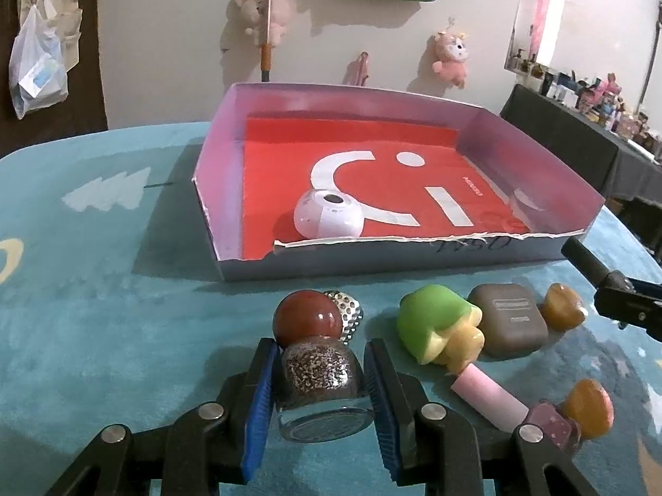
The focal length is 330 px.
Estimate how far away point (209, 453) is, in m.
0.06
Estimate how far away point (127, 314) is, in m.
0.16
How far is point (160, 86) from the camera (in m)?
1.06
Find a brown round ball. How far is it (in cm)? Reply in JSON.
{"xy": [306, 312], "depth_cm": 11.3}
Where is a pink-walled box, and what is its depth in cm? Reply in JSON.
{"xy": [543, 192], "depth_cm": 27.9}
